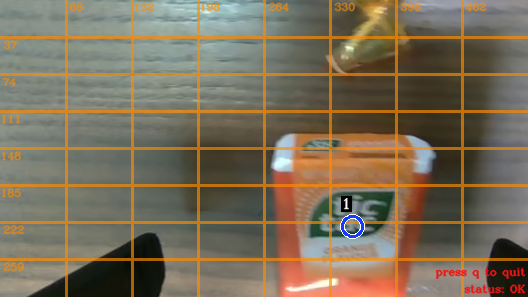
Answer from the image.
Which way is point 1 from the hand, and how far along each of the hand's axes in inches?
0.3 right, 0.4 up, 0.1 forward
